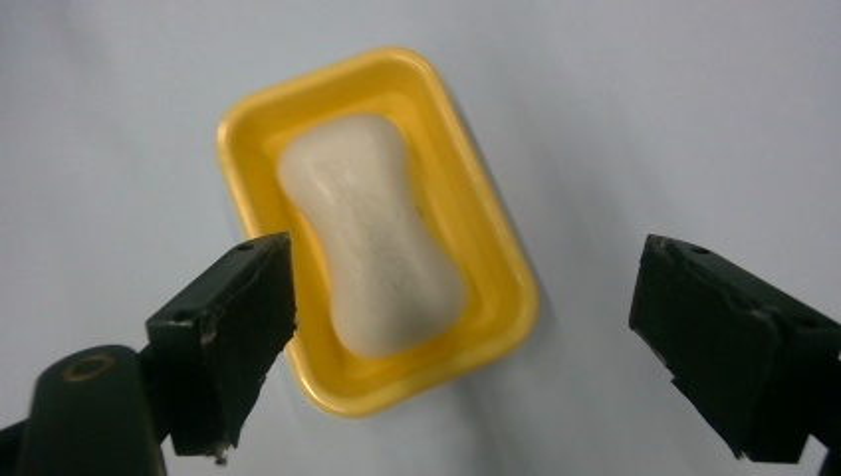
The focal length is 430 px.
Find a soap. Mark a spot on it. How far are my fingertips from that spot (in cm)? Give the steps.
Where the fingertips would meet: at (453, 262), depth ~ 11.2 cm
Soap: at (377, 246), depth ~ 15.4 cm
Ahead = object depth - fingertip depth = 15.4 - 11.2 = 4.2 cm
Right of the fingertips ~ -2.4 cm
Down from the fingertips ~ -0.3 cm
Total distance = sqrt(ahead**2 + right**2 + down**2) = sqrt(4.2**2 + (-2.4)**2 + (-0.3)**2) = 4.8 cm
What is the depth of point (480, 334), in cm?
16.3
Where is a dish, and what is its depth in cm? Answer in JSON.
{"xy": [496, 268], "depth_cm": 17.0}
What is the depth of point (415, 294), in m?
0.15
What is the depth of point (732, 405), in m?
0.07
